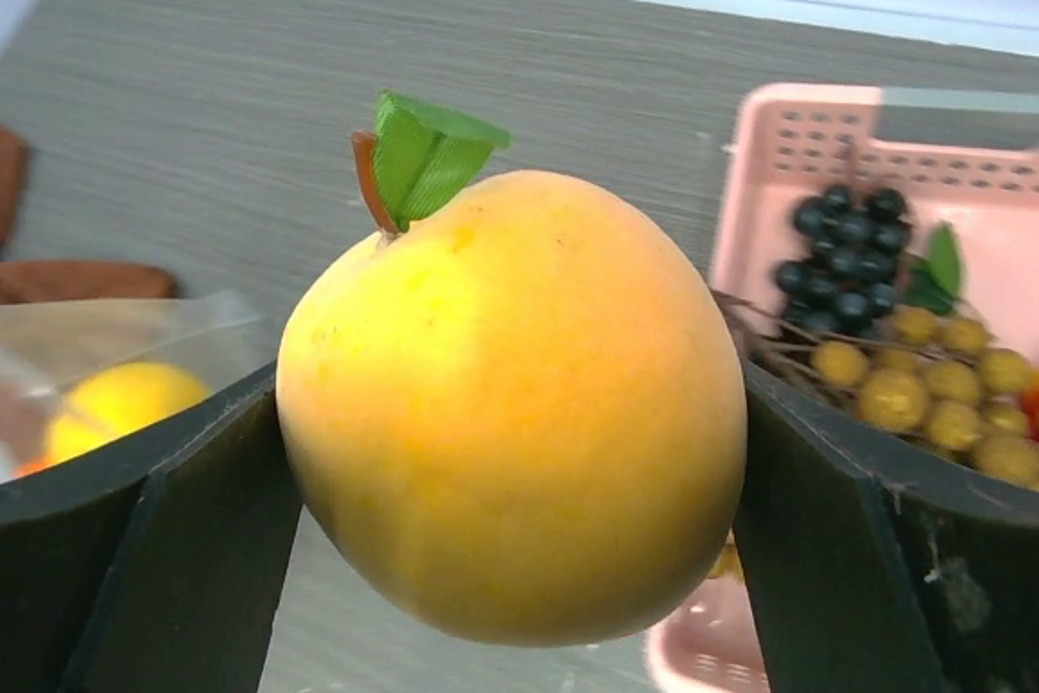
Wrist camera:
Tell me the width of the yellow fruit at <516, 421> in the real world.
0.07 metres

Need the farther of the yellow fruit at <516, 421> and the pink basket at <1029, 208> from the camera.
The pink basket

